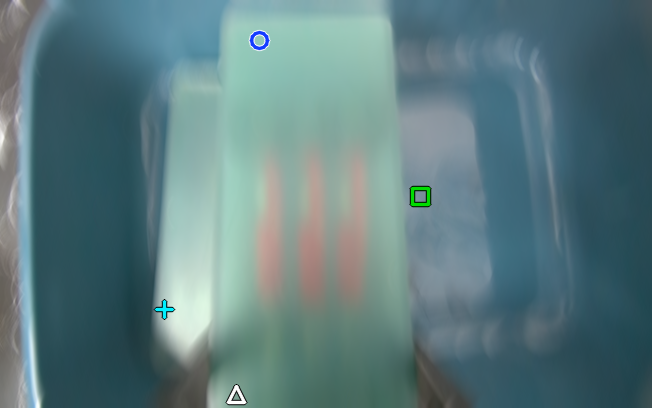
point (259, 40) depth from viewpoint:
3 inches
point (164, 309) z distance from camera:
6 inches
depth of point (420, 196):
6 inches
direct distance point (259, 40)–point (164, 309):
6 inches
